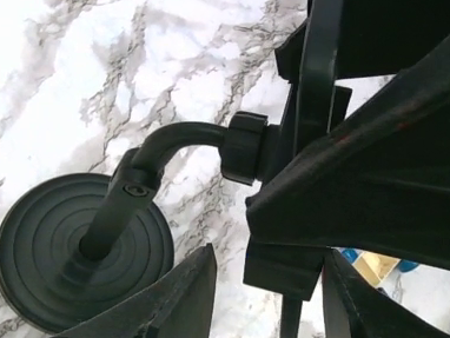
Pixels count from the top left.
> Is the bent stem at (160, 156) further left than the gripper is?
yes
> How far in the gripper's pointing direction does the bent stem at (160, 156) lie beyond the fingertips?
It's 49 mm.
